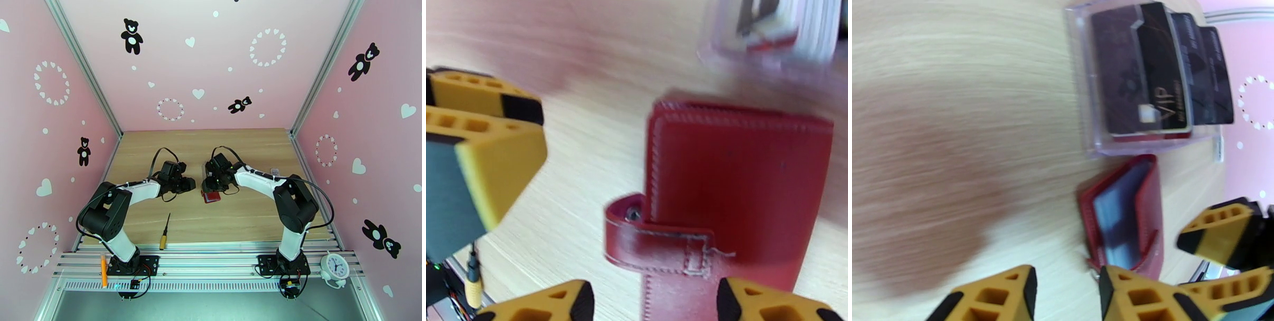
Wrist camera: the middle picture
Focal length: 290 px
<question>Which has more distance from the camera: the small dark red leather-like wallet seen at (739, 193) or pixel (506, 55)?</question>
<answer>pixel (506, 55)</answer>
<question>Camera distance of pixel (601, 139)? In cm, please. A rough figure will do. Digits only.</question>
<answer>16</answer>
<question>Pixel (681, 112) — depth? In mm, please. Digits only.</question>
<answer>94</answer>
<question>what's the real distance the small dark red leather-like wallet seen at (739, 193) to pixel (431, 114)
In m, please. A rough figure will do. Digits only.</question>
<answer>0.11</answer>
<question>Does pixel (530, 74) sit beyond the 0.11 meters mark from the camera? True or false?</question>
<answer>true</answer>
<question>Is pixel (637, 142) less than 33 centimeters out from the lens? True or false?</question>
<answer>true</answer>
